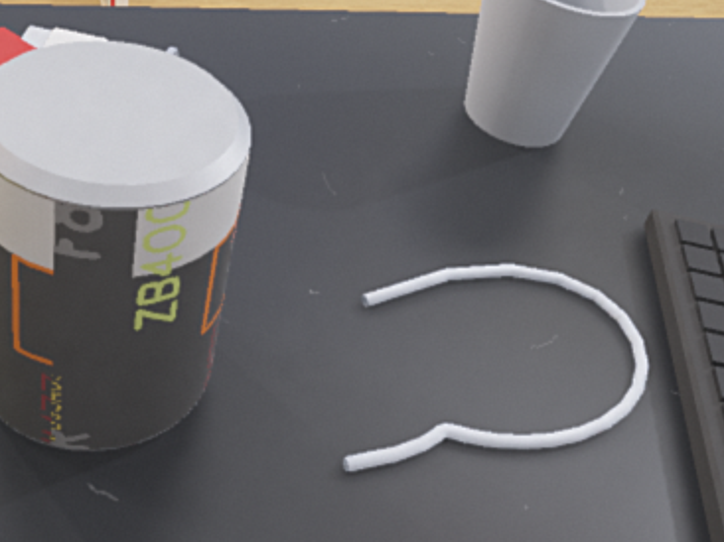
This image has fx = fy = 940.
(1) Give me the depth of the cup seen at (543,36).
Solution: 43.7 centimetres
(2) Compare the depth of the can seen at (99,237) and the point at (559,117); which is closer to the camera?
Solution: The can seen at (99,237)
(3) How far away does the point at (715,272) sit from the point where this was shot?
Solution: 42.0 centimetres
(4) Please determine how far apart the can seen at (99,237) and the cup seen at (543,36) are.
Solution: 26.6 centimetres
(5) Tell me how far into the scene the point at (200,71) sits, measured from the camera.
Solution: 28.3 centimetres
